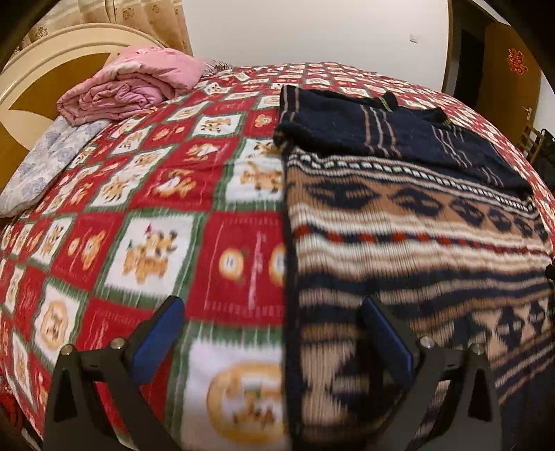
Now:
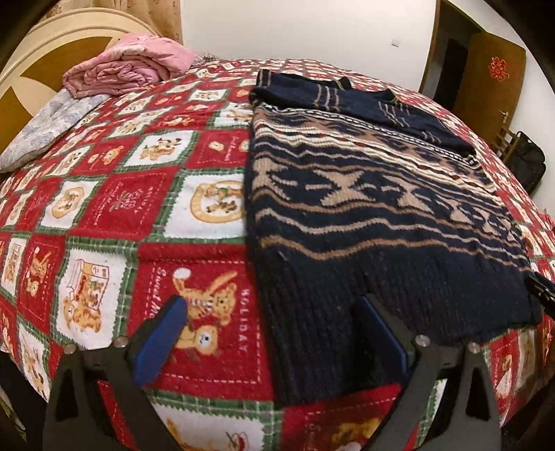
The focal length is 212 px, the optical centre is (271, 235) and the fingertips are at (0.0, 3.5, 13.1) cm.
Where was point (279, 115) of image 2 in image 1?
[325, 178]
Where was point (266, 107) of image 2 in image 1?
[302, 160]
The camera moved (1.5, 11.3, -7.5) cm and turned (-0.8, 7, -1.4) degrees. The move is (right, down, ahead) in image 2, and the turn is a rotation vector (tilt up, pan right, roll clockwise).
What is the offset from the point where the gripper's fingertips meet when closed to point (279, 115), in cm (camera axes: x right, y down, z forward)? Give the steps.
Same point in image 1: (325, 178)
Lens distortion: too large to triangulate
Estimated depth ~ 25.5 cm
Right of the camera ~ 1.1 cm
Down from the camera ~ -16.4 cm
Offset = (right, down, depth) - fingertips = (1.1, -16.4, 25.5) - (0.0, 3.5, 13.1) = (1.1, -19.9, 12.4) cm
Between the fingers? no
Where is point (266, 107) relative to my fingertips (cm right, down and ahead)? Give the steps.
Same point in image 1: (302, 160)
Lens distortion: too large to triangulate
Estimated depth ~ 26.8 cm
Right of the camera ~ -0.8 cm
Down from the camera ~ -18.7 cm
Offset = (right, down, depth) - fingertips = (-0.8, -18.7, 26.8) - (0.0, 3.5, 13.1) = (-0.8, -22.2, 13.7) cm
Between the fingers? no
